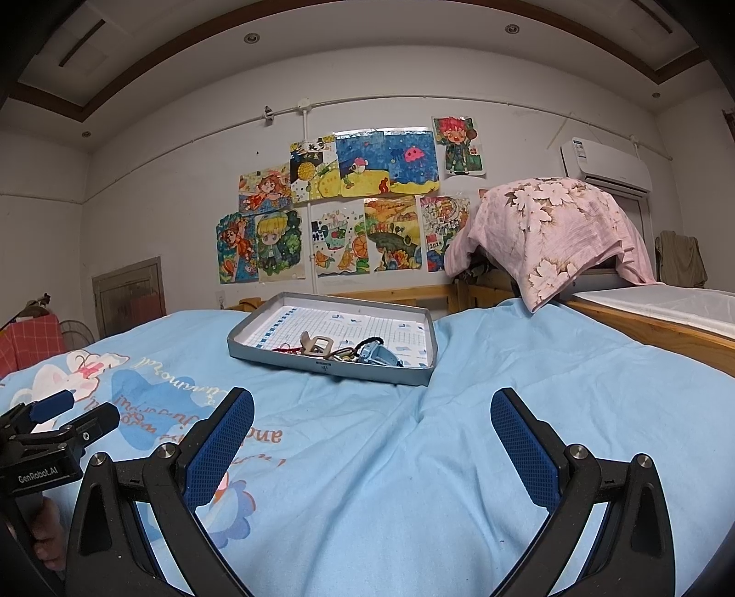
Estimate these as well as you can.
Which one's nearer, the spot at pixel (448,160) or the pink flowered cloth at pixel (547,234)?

the pink flowered cloth at pixel (547,234)

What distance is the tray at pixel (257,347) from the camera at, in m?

0.476 metres

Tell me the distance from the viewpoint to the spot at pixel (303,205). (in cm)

132.6 centimetres

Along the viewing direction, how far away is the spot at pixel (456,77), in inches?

46.0 inches

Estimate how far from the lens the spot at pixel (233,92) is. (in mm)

1226 millimetres

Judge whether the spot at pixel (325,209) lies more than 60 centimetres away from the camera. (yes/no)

yes

